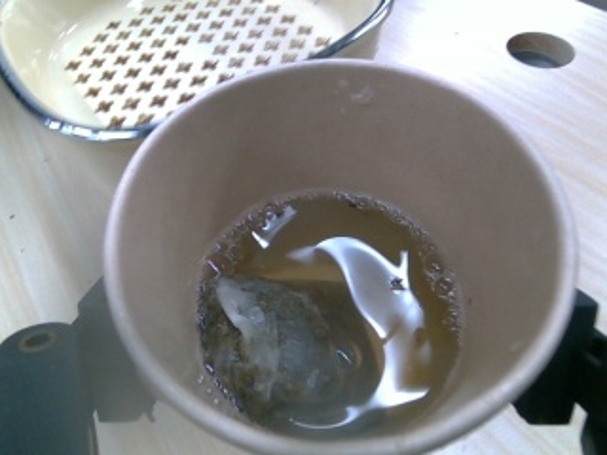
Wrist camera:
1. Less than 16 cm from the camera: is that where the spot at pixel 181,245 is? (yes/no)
yes
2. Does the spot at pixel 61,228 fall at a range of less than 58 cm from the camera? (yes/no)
yes
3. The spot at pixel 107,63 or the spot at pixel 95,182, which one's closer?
Of the spot at pixel 95,182 and the spot at pixel 107,63, the one in front from the camera's view is the spot at pixel 107,63.
